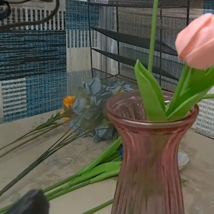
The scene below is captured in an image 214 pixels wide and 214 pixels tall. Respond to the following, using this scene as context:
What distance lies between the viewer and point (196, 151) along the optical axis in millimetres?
578

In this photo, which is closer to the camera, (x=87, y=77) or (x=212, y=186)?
(x=212, y=186)

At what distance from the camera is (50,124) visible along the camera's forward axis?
735mm

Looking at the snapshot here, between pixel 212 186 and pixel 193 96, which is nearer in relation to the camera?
pixel 193 96

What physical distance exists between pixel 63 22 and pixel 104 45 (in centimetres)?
17.4

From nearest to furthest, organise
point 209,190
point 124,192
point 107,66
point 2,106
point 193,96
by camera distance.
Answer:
point 193,96 < point 124,192 < point 209,190 < point 2,106 < point 107,66

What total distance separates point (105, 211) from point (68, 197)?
0.07 metres

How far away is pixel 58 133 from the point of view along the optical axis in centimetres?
70.4

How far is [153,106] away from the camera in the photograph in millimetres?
212

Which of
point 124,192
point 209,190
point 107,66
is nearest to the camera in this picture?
point 124,192

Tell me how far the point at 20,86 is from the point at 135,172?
2.206 ft

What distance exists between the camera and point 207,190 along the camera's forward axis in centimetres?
45.7

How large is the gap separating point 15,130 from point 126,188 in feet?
1.73

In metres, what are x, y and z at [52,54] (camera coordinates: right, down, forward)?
(-0.179, -0.174, 0.867)

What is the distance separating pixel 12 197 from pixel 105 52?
568mm

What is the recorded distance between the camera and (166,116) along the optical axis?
0.700 feet

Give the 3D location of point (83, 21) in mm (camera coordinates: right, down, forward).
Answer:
(-80, -302, 894)

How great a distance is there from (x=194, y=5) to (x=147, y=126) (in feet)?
1.81

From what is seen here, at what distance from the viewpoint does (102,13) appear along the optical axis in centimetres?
91.6

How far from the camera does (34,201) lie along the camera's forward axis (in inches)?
3.97

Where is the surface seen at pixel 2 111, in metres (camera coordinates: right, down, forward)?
(-0.310, 0.006, 0.831)

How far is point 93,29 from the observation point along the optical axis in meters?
0.92
